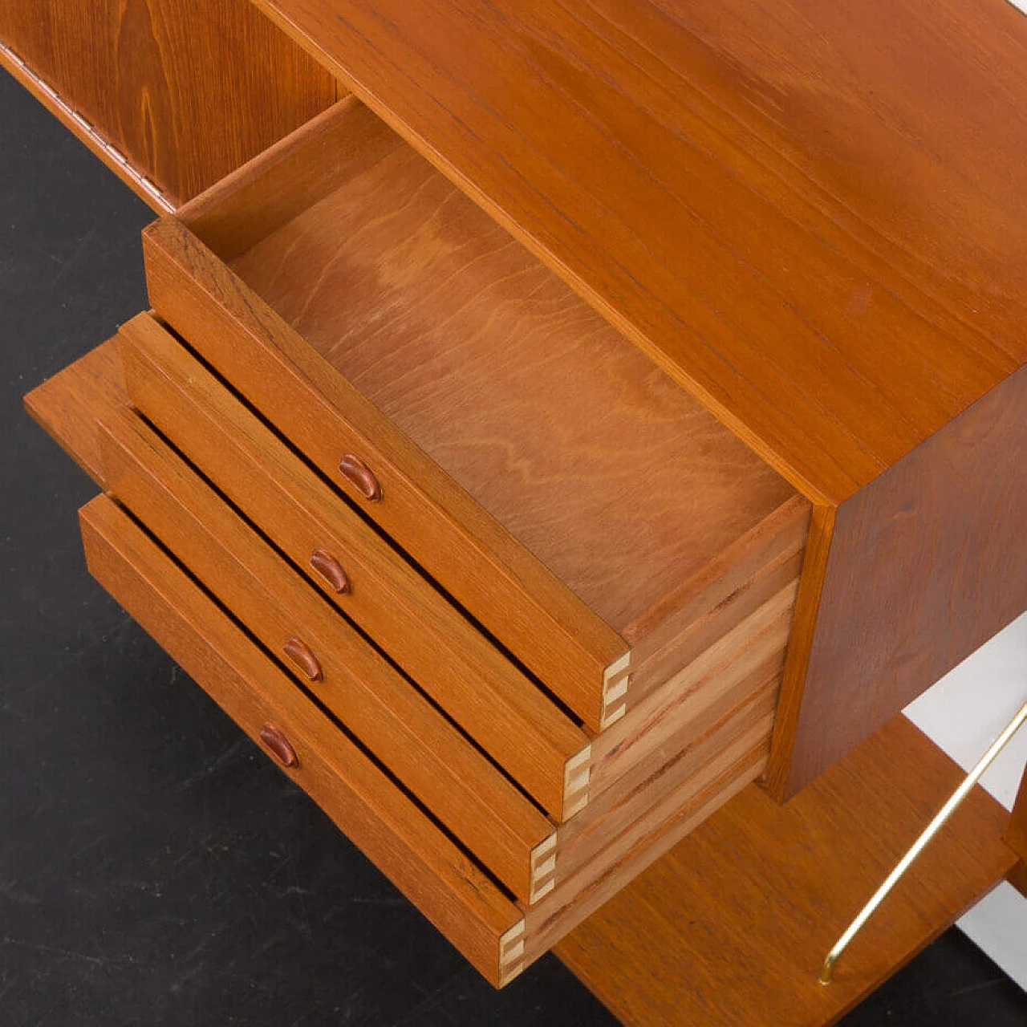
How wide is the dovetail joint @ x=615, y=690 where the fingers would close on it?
0.02 metres
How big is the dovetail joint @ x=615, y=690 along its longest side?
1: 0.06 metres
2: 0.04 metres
1: 0.06 metres
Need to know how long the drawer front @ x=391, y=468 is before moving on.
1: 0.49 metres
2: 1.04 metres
1: 0.49 metres
